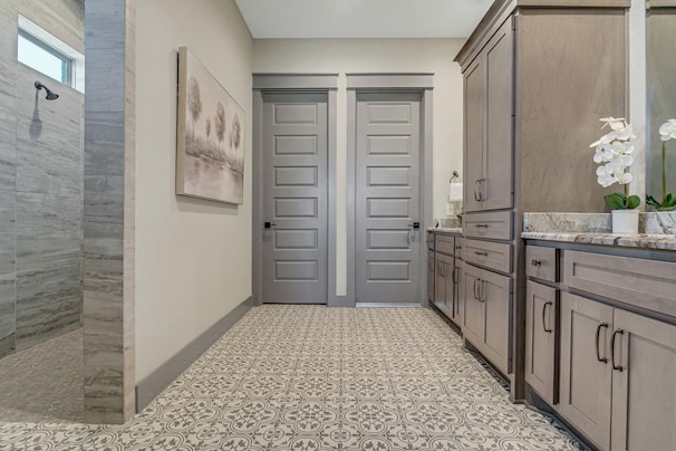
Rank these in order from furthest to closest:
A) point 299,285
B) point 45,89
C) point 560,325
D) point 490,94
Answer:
point 299,285 > point 45,89 > point 490,94 > point 560,325

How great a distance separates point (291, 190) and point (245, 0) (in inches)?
76.4

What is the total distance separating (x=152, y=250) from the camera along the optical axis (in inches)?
72.7

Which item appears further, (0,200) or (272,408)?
(0,200)

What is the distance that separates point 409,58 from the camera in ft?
13.1

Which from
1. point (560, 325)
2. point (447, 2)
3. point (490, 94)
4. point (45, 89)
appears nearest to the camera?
point (560, 325)

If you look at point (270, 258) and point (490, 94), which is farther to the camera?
point (270, 258)

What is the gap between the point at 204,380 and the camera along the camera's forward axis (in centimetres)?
207

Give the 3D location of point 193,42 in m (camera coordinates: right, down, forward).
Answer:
(-0.99, -1.25, 2.36)

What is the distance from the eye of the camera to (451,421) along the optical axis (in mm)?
1650

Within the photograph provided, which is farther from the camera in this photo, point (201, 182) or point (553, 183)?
point (201, 182)

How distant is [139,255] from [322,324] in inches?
76.0

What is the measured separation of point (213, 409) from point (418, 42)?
4.09 m

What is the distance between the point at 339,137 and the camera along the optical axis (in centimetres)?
402

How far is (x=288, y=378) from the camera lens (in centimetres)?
207

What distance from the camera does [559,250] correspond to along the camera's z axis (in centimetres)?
160

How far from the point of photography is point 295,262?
161 inches

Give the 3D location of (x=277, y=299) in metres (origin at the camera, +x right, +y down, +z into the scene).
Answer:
(-0.72, 0.88, 4.07)

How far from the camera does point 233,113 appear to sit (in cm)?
313

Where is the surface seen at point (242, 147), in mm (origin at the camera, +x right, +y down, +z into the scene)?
(-947, -769, 3411)

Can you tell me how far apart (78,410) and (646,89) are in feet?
10.8

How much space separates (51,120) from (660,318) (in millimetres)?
3819

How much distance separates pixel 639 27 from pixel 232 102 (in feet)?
9.36
